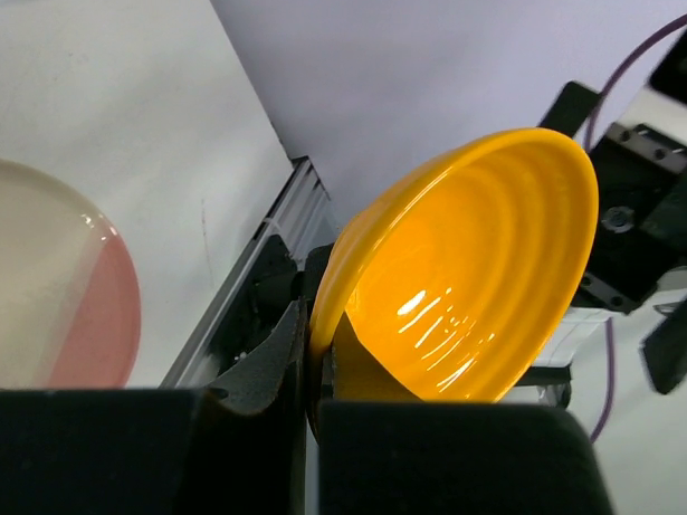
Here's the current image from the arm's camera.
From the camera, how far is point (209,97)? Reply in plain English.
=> The camera sees point (209,97) at a depth of 525 millimetres.
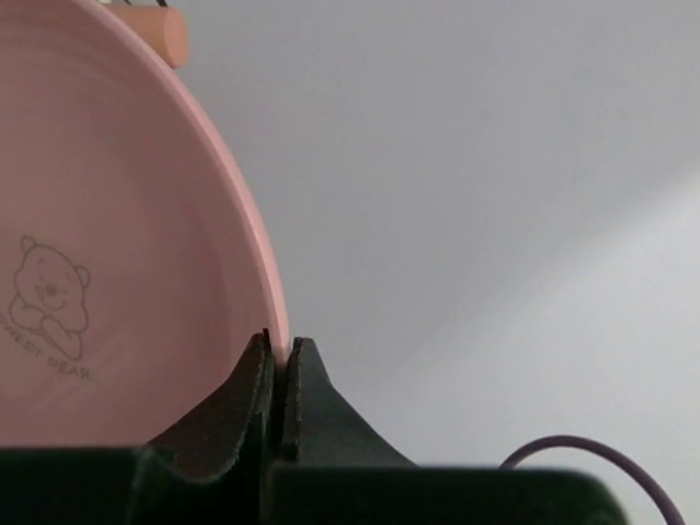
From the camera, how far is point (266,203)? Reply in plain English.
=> The camera sees point (266,203) at a depth of 737 millimetres.
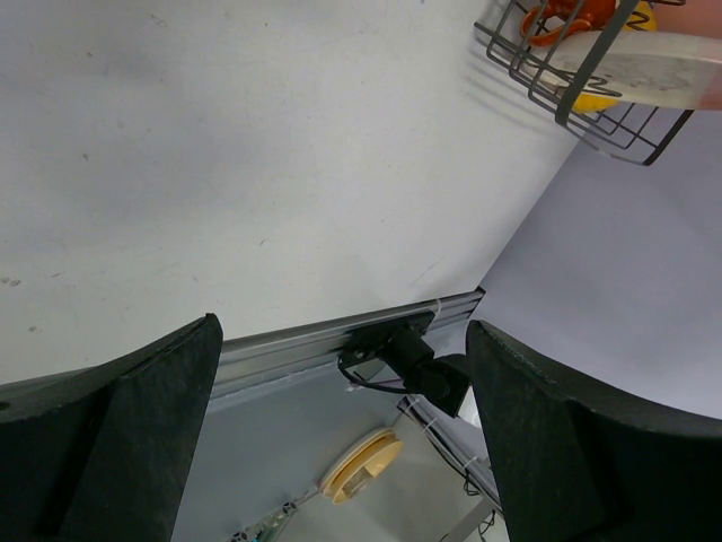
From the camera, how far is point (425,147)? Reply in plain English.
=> The camera sees point (425,147) at a depth of 425 millimetres.
